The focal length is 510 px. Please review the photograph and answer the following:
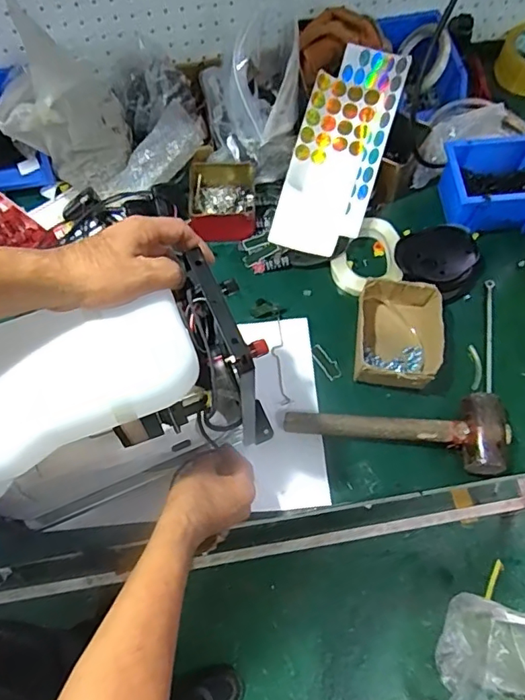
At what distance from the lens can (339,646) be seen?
1.174 metres

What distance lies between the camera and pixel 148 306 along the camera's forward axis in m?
0.459

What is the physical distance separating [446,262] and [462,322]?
8.8cm

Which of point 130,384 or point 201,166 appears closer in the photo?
point 130,384

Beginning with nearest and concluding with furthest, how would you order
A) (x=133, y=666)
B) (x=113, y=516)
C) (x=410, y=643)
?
1. (x=133, y=666)
2. (x=113, y=516)
3. (x=410, y=643)

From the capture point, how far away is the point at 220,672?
1.104 m

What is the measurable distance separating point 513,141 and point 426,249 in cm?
21.0

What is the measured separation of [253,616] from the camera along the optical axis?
3.974 feet

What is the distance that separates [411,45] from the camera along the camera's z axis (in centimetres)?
91.8

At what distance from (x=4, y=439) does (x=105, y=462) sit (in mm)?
132

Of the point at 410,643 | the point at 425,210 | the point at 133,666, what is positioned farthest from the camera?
the point at 410,643

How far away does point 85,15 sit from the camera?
82.5 cm

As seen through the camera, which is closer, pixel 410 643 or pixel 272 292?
pixel 272 292

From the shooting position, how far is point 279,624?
47.36 inches

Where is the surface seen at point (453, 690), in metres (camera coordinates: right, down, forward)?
(0.413, 0.737, 1.027)

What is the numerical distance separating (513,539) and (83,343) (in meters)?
1.281

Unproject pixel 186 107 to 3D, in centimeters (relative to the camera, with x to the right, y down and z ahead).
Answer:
(-11.8, -36.4, 83.6)

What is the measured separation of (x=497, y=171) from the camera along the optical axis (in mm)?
832

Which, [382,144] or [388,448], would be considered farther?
[382,144]

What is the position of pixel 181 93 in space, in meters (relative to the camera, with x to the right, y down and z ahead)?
(-0.128, -0.391, 0.851)

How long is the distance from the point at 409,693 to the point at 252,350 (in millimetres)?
1134

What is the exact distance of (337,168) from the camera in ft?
2.634

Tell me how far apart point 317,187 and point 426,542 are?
37.44 inches
